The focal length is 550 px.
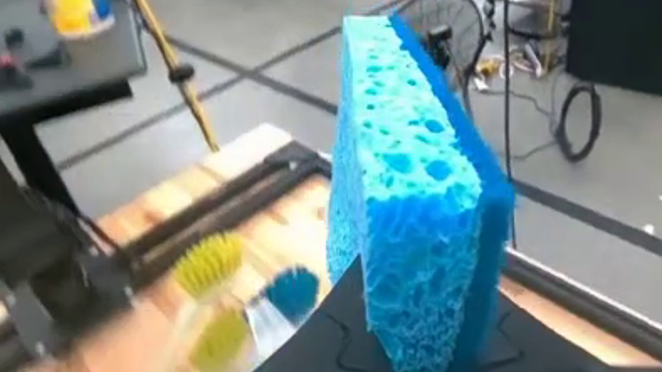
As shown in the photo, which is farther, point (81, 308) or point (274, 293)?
point (81, 308)

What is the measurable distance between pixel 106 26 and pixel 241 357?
81.7cm

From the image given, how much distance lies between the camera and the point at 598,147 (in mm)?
2105

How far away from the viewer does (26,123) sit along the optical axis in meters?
0.875

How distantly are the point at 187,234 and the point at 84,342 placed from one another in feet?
0.594

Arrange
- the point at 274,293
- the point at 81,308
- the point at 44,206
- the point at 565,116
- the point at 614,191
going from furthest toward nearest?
1. the point at 565,116
2. the point at 614,191
3. the point at 81,308
4. the point at 44,206
5. the point at 274,293

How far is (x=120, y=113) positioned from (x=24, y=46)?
7.042 feet

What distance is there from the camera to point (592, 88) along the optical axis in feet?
6.379

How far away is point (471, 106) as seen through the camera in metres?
2.522

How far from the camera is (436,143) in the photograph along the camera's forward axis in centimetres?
7.0

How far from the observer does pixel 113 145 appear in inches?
110.11

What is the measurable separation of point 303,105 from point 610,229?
1597 mm

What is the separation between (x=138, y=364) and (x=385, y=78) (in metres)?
0.589

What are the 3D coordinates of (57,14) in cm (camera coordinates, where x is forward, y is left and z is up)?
(100.9, 50.5, 31.8)

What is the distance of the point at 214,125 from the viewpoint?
2.807 meters

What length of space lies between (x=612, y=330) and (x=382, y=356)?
0.552 m

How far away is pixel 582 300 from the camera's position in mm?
553

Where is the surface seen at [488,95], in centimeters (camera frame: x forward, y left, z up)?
(257.4, -75.5, 43.6)

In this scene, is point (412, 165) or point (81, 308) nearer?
point (412, 165)

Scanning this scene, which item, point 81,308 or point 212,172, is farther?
point 212,172

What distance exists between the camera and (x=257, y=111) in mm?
2846

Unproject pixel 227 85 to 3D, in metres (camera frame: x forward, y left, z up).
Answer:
(3.160, 0.596, 0.586)

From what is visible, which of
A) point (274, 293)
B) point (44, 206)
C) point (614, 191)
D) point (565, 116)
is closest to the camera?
point (274, 293)
